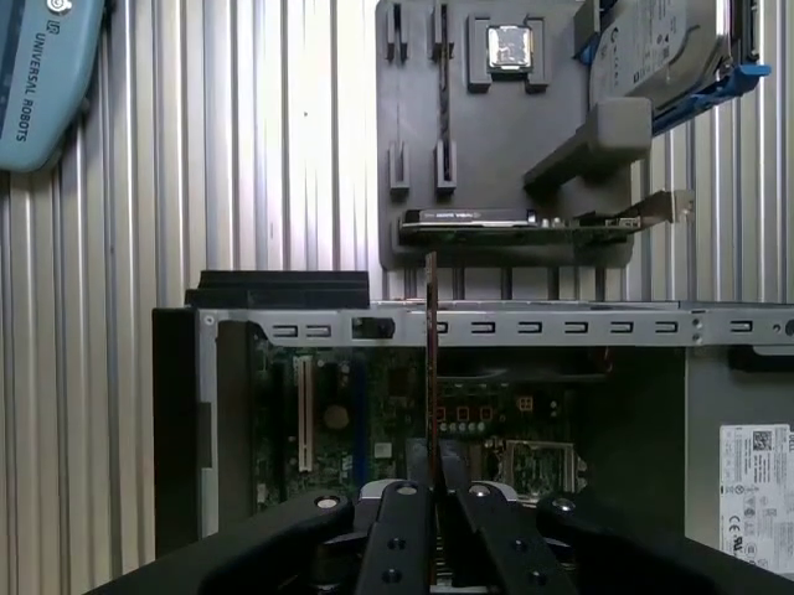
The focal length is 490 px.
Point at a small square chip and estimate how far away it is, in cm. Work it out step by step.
Position in the image: (509, 40)
Endpoints: (510, 25), (510, 72)
Span in pixels = 72 − 25 = 47 px
Actual span ≈ 3.6 cm
Depth = focal length × actual span ÷ span in pixels = 490 × 3.6 ÷ 47 = 37.5 cm
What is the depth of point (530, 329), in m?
0.228
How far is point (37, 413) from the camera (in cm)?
38.5
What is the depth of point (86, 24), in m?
0.352
